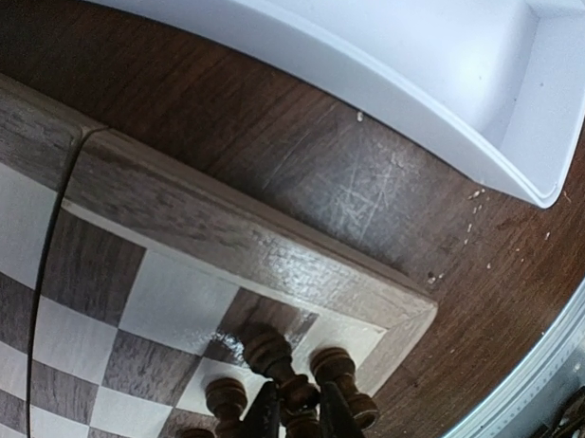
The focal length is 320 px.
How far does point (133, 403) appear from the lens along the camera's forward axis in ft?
0.322

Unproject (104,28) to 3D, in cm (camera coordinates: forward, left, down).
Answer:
(8.0, 6.2, -6.3)

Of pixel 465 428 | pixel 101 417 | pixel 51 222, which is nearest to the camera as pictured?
pixel 51 222

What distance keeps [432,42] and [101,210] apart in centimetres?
13.1

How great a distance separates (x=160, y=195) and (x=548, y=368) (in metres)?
0.400

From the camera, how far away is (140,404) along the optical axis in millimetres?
99

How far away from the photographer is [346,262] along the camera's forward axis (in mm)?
102

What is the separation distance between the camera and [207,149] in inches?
4.05

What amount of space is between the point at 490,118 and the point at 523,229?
0.081m

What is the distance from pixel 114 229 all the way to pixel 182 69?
0.055m

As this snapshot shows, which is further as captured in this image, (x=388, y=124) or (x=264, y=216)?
(x=388, y=124)

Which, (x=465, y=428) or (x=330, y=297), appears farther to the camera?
(x=465, y=428)

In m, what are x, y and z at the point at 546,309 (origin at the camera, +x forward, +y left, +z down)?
(0.204, -0.216, 0.075)

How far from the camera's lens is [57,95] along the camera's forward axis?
8.2 centimetres

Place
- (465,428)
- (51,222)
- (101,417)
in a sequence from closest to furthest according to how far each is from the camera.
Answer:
1. (51,222)
2. (101,417)
3. (465,428)

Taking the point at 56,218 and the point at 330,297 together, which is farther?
the point at 330,297

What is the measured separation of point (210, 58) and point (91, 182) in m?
0.054

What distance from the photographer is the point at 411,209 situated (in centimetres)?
13.2

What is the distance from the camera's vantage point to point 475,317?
0.172 m

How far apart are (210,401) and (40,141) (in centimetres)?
9.9

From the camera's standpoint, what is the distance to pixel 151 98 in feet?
0.304

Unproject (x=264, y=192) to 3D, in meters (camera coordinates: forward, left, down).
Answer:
(0.113, 0.010, -0.009)

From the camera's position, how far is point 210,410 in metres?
0.098
